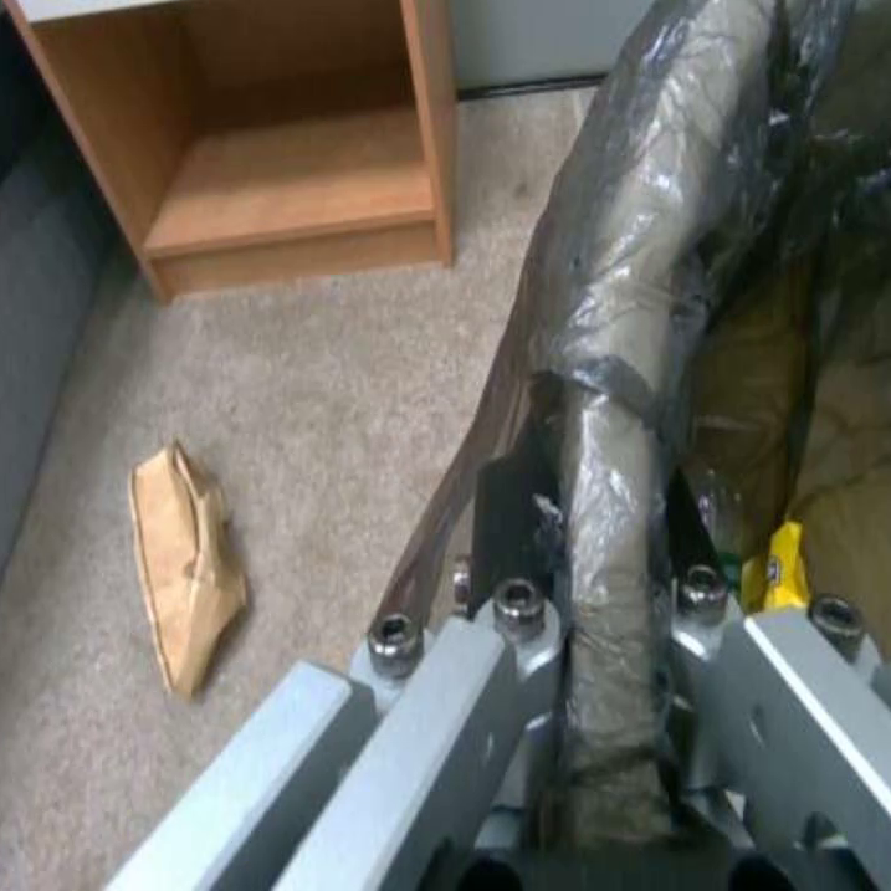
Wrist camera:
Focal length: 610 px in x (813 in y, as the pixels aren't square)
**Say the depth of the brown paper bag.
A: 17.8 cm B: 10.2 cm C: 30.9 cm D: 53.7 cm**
D: 53.7 cm

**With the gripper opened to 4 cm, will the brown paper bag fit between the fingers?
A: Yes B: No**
B: No

